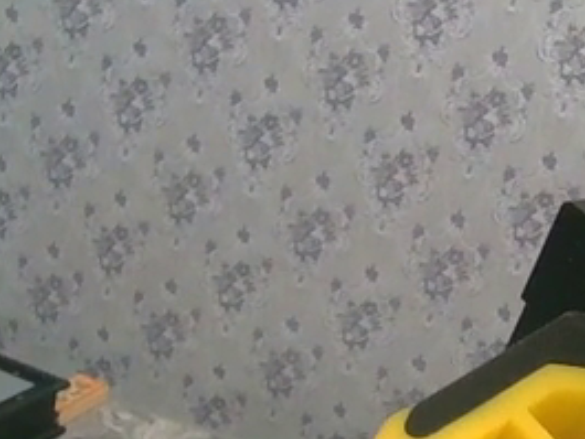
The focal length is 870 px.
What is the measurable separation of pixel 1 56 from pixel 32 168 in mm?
97

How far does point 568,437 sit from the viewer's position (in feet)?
0.41

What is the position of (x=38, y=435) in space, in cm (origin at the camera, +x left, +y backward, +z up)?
(18.4, -65.3, -15.9)

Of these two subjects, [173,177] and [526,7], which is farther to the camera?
[173,177]

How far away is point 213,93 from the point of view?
748mm

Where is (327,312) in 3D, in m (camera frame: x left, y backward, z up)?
(-0.031, -0.748, -0.080)

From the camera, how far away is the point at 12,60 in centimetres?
80.5

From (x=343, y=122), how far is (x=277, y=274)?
0.470 ft

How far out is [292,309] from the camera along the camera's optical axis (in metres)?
0.76

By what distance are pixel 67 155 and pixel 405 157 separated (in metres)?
0.30

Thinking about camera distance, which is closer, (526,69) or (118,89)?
(526,69)

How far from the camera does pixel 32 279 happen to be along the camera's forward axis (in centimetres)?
84.4

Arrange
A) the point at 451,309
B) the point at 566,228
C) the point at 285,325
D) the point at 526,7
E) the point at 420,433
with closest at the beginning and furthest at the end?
1. the point at 420,433
2. the point at 566,228
3. the point at 526,7
4. the point at 451,309
5. the point at 285,325

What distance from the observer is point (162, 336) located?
0.81 meters

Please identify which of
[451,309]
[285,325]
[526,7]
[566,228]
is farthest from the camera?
[285,325]

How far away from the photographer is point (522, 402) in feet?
0.40

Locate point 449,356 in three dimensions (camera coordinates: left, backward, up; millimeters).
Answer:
(-132, -717, -115)

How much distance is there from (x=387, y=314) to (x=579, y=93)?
237 millimetres

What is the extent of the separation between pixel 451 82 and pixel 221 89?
190 millimetres

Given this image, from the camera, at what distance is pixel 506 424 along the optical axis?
0.396 feet

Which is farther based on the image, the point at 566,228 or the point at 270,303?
the point at 270,303

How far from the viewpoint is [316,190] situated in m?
0.73

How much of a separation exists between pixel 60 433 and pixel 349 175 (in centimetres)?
30.1
